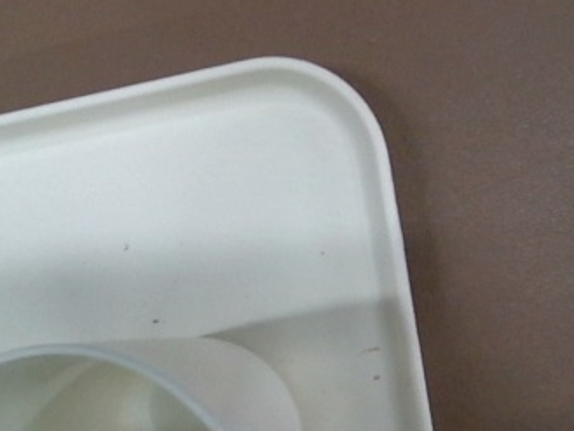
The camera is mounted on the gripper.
Can you tell if point [299, 301] is more than 40 centimeters away from the camera? Reply YES or NO.

NO

camera to point [128, 266] distance pls
(in cm)

20.7 centimeters

Is point [184, 185] in excess of 47 centimeters from the lens? Reply YES or NO.

NO

Point [156, 185] — depth? (in cm)

20.6 centimeters

Find the distance between point [191, 21] and the camera. (in cm)

20.8 centimeters

Need depth of point [506, 147] from the camera. (in cm)

18.8 centimeters

What's the range from the camera to point [346, 4]? (in cm)

19.9 centimeters

Could you tell me how far apart point [128, 266] and point [506, 147] really are? (in cm)

11.7 centimeters

